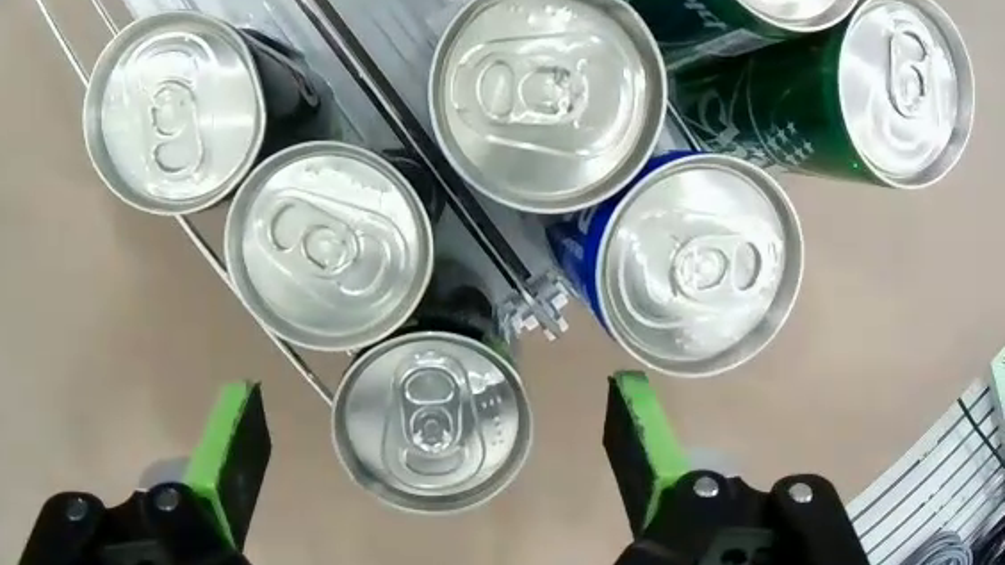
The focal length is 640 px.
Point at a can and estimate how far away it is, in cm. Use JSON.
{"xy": [547, 93], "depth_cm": 13.5}
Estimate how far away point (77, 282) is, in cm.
28.6
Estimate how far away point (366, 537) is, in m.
0.294
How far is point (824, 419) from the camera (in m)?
0.285
